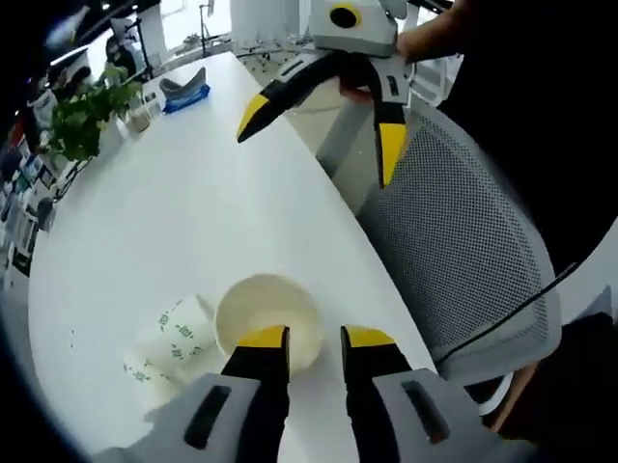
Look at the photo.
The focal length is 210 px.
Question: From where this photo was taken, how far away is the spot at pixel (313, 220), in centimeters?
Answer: 28.0 cm

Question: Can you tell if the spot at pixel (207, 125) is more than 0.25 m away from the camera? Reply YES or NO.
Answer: YES

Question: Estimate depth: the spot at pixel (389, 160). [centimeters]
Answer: 12.9 cm

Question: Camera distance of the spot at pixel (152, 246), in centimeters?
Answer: 24.2 cm

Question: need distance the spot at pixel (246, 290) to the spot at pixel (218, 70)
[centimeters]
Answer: 111.1 cm

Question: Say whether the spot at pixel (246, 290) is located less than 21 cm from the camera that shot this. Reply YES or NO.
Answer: YES

